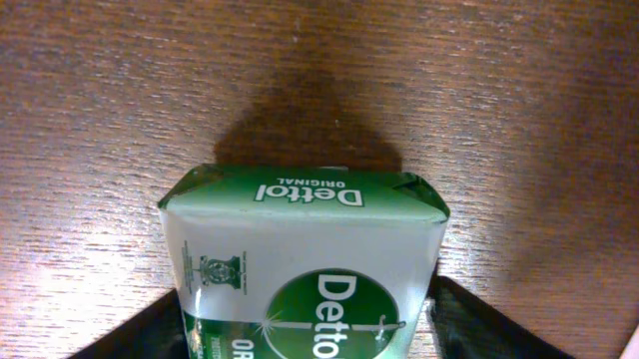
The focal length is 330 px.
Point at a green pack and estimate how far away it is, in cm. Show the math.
Position in the image: (305, 243)
Opposite edges: (173, 261), (434, 261)
Apparent span = 434 − 173 = 261 px
Physical span ≈ 5.0 cm
Depth = focal length × physical span / apparent span = 330 × 5.0 / 261 = 6.3 cm
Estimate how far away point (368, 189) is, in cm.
6.7
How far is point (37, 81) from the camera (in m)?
0.075
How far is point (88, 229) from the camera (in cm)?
9.1
